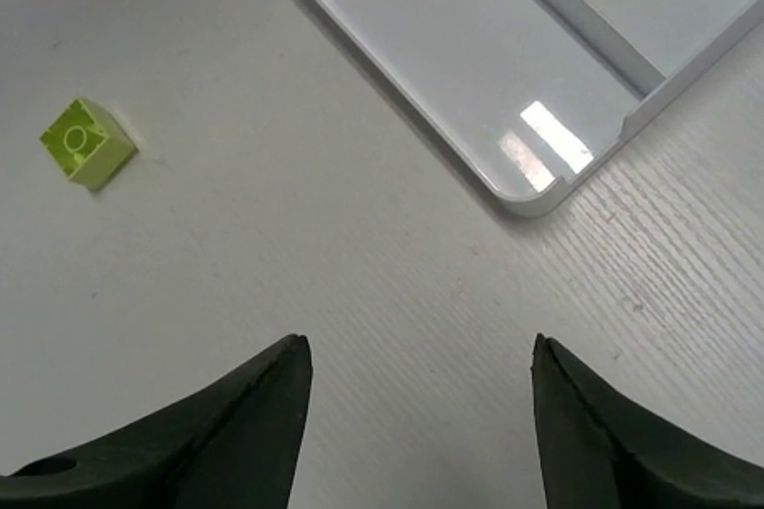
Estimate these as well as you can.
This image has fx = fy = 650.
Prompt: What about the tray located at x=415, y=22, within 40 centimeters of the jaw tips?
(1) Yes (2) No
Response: 1

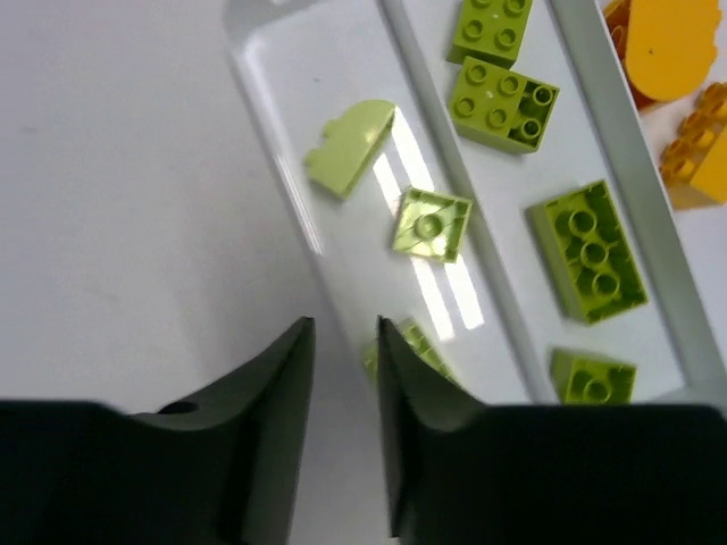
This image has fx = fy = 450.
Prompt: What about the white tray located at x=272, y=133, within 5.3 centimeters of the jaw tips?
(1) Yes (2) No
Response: 2

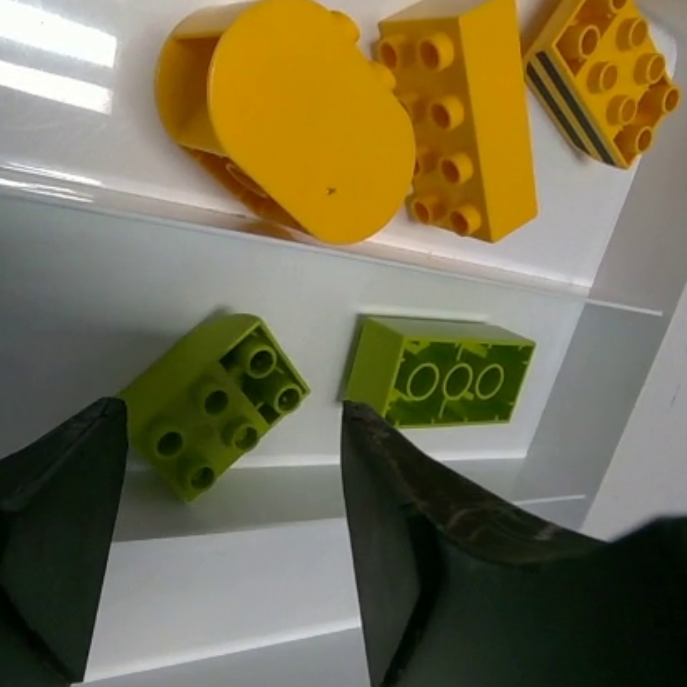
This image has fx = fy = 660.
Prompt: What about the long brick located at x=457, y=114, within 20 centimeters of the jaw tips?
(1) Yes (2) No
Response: 1

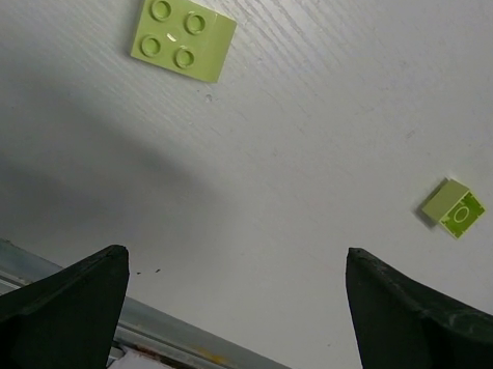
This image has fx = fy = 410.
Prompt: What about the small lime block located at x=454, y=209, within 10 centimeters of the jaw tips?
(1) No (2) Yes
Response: 1

